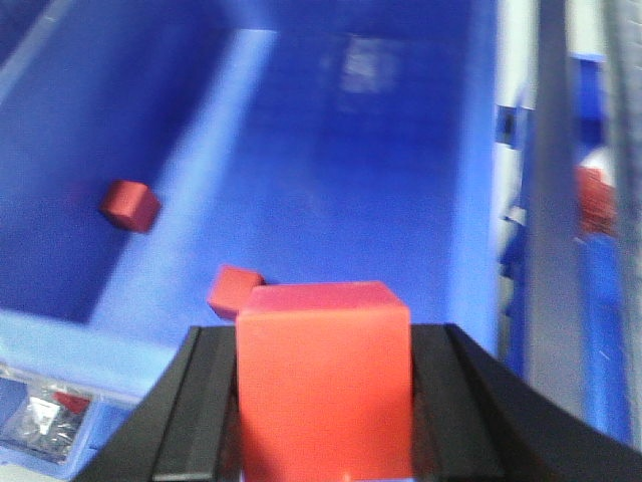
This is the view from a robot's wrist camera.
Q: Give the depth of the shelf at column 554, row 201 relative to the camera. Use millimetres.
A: That's 419 mm.
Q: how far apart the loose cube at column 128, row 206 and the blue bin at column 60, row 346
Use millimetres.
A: I get 222 mm.
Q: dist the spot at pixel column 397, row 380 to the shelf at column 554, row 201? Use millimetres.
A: About 373 mm, straight-line.
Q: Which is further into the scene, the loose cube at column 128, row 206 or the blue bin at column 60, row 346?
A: That's the loose cube.
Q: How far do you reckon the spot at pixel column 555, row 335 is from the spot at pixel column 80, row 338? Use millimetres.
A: About 302 mm apart.
